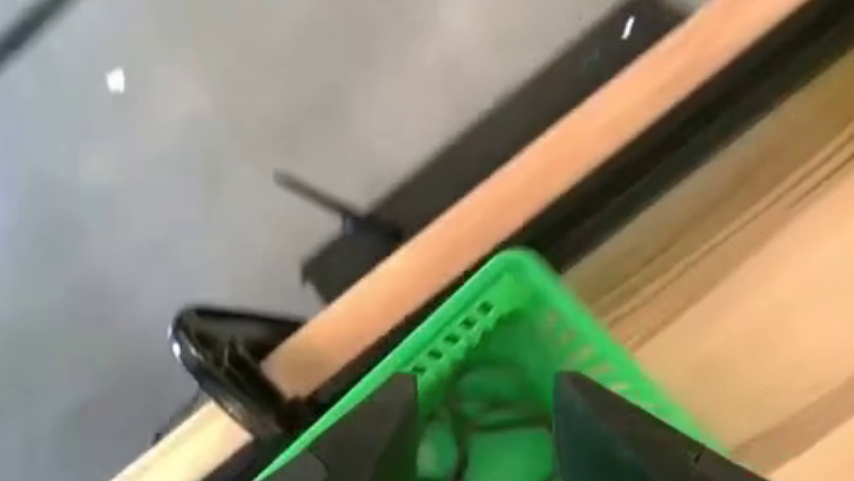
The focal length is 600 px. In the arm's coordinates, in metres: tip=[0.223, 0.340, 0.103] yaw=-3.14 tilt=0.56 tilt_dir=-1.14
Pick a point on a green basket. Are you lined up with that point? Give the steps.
Green basket: pixel (510, 332)
Where the gripper would land: (545, 396)
Gap right in the image ~ -0.011 m
Gap up in the image ~ 0.022 m
Image right, in the arm's axes = (cos(yaw), sin(yaw)) = (cos(-3.14), sin(-3.14)) = (-1.000, -0.002)
Image up, in the arm's axes = (-sin(yaw), cos(yaw)) = (0.002, -1.000)
Move = gap right * image right + gap up * image up = -0.011 * (-1.000, -0.002) + 0.022 * (0.002, -1.000) = (0.011, -0.022) m
New position = tip + move = (0.223, 0.340) + (0.011, -0.022) = (0.234, 0.318) m
Length of the move = sqrt(0.011**2 + (-0.022)**2) = 0.025 m
Lined up (within 0.02 m)? 0.025 >= 0.02, so no
